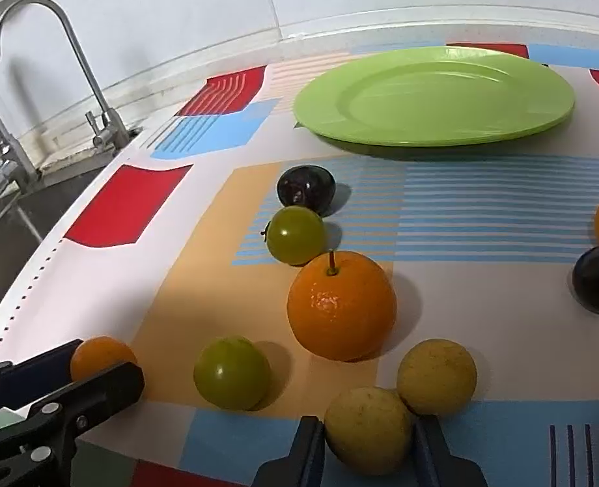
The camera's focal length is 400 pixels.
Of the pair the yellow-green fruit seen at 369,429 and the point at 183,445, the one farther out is the point at 183,445.
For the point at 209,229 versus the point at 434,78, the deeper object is the point at 434,78.
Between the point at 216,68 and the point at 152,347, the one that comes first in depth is the point at 152,347.
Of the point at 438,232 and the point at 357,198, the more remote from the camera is the point at 357,198.
